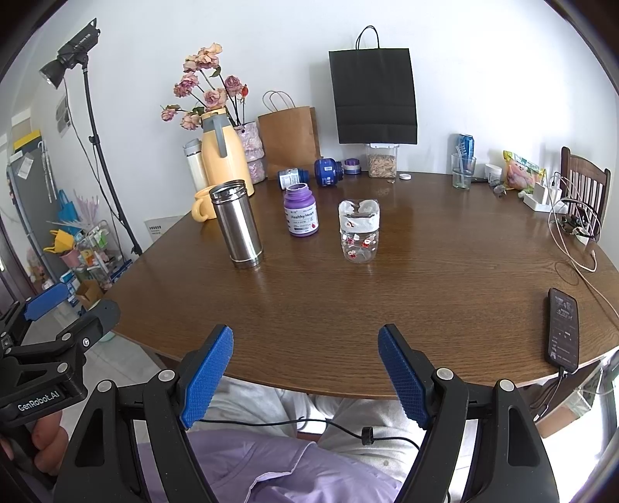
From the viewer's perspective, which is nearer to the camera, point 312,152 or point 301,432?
point 301,432

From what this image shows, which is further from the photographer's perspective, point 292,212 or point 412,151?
point 412,151

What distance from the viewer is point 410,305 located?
297 mm

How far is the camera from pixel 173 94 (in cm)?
74.5

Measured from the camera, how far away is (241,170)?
0.69m

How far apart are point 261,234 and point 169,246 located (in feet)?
0.89

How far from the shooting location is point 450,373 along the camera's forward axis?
0.07m

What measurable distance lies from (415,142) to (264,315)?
0.64 meters

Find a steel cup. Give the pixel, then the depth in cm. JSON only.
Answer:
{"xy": [237, 226], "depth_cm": 38.5}

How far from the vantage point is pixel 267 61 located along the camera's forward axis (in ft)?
2.05

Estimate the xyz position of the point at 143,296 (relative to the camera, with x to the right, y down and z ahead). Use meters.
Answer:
(-0.337, 0.070, 0.406)

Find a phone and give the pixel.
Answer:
[563,329]

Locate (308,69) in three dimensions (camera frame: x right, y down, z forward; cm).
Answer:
(0.6, -66.7, 62.6)

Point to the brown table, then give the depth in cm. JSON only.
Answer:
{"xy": [425, 293], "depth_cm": 30.8}

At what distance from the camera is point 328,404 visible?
0.47 metres

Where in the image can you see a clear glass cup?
(358, 231)

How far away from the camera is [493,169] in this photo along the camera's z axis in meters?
0.60

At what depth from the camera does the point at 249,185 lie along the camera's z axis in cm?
73.0

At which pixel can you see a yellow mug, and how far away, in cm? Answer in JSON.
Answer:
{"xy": [201, 206], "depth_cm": 60.8}

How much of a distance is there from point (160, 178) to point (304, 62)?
35.84 inches

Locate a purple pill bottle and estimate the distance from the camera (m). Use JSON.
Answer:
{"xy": [301, 215], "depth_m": 0.453}

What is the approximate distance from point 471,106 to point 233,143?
2.680ft

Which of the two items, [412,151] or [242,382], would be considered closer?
[242,382]
